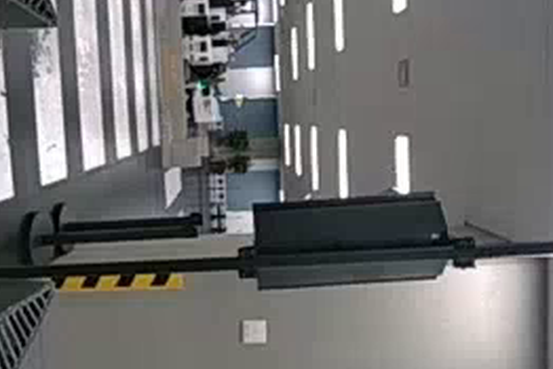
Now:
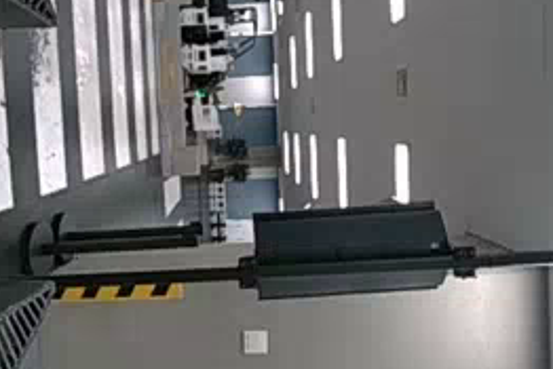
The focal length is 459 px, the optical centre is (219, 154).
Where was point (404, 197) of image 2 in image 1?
[404, 188]
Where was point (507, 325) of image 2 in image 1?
[506, 316]
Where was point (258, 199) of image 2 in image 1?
[258, 190]
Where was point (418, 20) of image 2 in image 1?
[421, 10]
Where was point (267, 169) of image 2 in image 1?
[268, 161]
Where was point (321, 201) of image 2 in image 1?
[322, 192]
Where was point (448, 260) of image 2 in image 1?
[448, 250]
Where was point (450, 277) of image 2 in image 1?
[449, 267]
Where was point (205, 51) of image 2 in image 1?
[206, 42]
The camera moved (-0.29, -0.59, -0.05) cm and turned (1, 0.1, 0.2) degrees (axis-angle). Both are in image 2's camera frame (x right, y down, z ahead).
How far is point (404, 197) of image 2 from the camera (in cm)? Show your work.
Match in image 1: (404, 188)
Lens distortion: small
With the camera's turn undone = (404, 188) rotated by (-1, -0.1, -0.2) degrees = (403, 195)
Disparity in y = 195 - 197 = -2 px, too small to triangulate
Depth ≈ 430.5 cm
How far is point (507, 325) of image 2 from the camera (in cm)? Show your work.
Match in image 1: (506, 316)
Lens distortion: small
With the camera's turn undone = (506, 316) rotated by (-1, -0.1, -0.2) degrees = (507, 324)
Disparity in y = 324 - 325 = -1 px, too small to triangulate
Depth ≈ 235.7 cm
